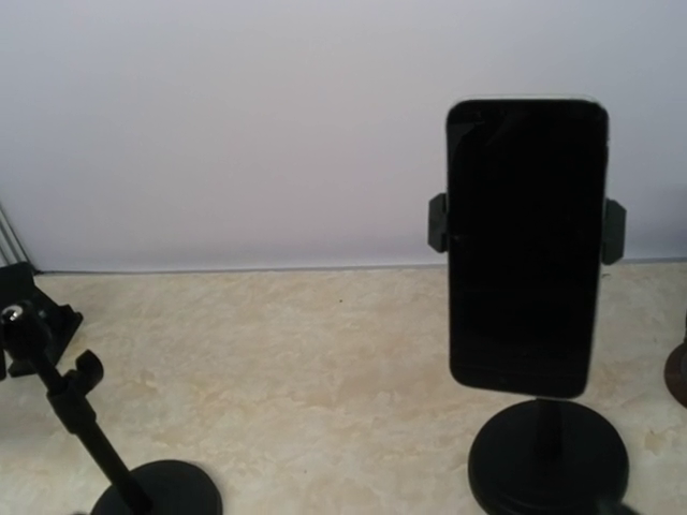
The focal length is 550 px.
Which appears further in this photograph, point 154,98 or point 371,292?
point 154,98

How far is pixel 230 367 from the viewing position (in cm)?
54.6

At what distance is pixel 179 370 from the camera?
0.558m

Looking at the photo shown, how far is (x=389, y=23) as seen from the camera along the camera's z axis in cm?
52.0

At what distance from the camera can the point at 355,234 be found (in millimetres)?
669

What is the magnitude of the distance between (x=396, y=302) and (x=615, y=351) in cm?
22.8

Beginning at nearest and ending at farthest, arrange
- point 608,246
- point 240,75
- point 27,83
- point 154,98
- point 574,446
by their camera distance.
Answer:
point 608,246 < point 574,446 < point 240,75 < point 154,98 < point 27,83

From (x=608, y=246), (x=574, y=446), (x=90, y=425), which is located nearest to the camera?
(x=608, y=246)

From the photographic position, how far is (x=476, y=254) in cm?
24.8

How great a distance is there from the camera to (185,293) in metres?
0.698

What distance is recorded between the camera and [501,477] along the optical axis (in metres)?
0.353

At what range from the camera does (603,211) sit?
21.8 cm

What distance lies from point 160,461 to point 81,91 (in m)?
0.509

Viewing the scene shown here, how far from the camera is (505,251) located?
24.1cm

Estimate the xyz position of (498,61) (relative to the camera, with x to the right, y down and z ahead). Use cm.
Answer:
(15.7, -19.2, 50.7)

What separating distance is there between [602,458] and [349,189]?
40.6 centimetres

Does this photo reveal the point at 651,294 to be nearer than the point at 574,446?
No

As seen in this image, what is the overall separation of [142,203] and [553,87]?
55.9 cm

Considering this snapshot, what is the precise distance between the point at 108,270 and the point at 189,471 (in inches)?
21.17

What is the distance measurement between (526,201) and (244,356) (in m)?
0.393

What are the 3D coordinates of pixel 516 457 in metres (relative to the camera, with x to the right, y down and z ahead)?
(0.126, 0.141, 0.363)

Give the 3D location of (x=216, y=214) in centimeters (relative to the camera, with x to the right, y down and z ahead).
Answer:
(-16.3, -5.9, 72.1)

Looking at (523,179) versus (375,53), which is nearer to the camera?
(523,179)
